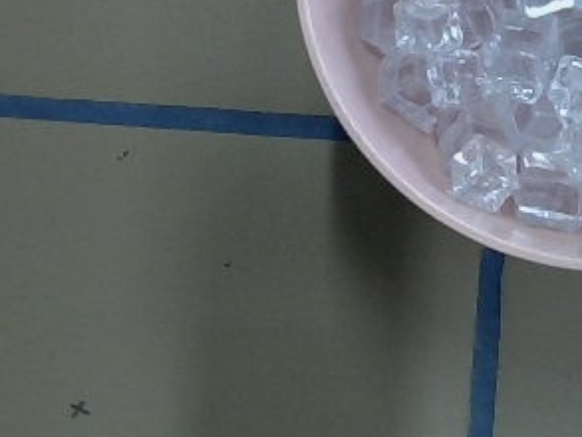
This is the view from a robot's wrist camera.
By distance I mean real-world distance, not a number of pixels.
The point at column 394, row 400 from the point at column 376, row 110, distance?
13 centimetres

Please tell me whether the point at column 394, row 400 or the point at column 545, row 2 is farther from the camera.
the point at column 394, row 400

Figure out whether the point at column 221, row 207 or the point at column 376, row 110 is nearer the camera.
the point at column 376, row 110

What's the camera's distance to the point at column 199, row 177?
40 centimetres

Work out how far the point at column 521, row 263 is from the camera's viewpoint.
37 centimetres

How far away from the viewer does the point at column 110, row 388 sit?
40 centimetres

